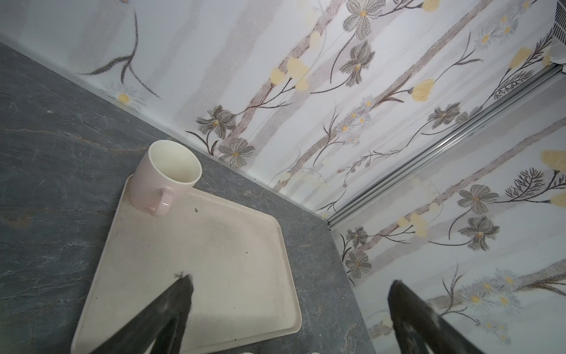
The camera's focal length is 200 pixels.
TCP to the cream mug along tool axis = 9.6 inches
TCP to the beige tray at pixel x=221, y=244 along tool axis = 9.2 inches
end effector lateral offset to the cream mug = left 8.0 inches
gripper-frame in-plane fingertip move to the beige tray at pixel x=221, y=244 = left 5.3 inches, down 8.2 inches
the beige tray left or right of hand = left
